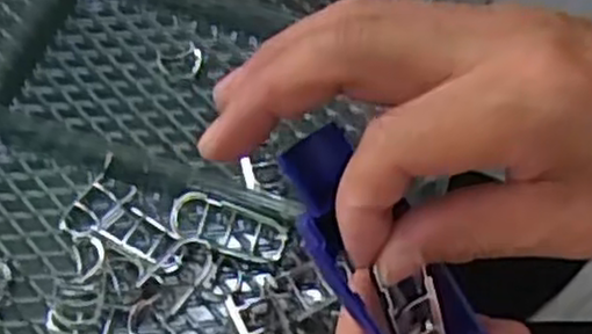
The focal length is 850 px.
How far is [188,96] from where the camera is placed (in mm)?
423

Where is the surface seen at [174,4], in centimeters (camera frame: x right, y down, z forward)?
(-6.5, -8.7, 45.2)

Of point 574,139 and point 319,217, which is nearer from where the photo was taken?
point 574,139

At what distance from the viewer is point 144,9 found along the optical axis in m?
0.45

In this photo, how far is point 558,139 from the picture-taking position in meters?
0.23

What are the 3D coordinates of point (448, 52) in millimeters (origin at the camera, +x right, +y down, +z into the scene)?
(44, -33, 248)

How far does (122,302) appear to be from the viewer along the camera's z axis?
14.13 inches

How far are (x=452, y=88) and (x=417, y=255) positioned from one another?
5.6 cm

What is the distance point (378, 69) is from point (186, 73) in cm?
19.5

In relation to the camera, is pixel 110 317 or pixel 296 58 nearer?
pixel 296 58

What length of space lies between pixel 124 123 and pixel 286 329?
132mm

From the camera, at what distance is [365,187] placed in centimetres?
25.2

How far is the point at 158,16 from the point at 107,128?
72 mm

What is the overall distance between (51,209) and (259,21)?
0.15 m

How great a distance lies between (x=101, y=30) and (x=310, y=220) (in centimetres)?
22.1

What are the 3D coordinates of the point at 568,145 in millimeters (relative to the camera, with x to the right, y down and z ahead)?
(74, -6, 236)

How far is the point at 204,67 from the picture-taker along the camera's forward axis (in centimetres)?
43.0

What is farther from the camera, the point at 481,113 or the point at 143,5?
the point at 143,5

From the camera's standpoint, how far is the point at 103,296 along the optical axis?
36.0 centimetres

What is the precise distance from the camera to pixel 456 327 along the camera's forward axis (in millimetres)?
290

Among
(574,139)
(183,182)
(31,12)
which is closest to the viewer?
(574,139)

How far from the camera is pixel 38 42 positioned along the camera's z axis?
436 mm

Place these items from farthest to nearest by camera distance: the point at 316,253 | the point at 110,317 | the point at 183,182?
the point at 183,182 > the point at 110,317 > the point at 316,253
